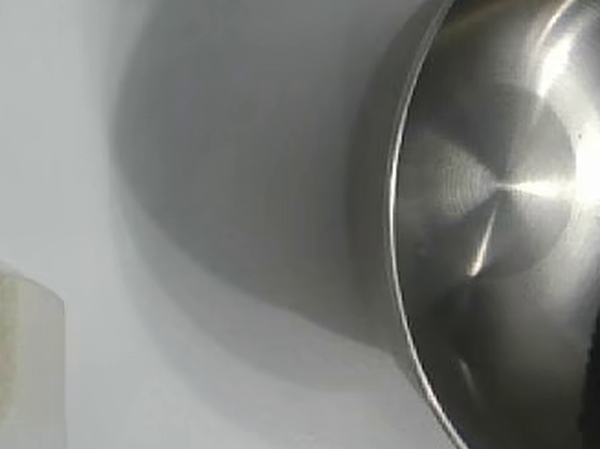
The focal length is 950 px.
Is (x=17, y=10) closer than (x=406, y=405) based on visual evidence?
Yes

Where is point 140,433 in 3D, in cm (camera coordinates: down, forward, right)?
(7.4, 34.3, -5.7)

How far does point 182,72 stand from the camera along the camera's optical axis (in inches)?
13.32

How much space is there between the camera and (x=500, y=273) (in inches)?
14.87

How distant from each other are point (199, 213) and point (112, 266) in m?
0.036

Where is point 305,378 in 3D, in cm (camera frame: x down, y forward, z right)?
(5.8, 36.8, 0.2)

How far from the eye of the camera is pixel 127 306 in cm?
33.7

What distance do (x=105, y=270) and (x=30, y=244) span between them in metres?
0.028

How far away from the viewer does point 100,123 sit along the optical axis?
0.327m

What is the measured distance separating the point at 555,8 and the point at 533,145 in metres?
0.053

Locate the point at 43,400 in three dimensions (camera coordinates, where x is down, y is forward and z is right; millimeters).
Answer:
(58, 316, -85)

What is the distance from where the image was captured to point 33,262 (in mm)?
322

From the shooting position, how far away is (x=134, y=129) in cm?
33.3

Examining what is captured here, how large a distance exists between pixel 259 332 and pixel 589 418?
0.237 metres

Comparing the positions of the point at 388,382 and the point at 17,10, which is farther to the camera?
the point at 388,382

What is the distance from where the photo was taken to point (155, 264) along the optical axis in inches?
13.39

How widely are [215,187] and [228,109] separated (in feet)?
0.097

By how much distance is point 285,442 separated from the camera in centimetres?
36.6

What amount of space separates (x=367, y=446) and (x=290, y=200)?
102mm

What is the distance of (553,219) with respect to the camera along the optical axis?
0.375m
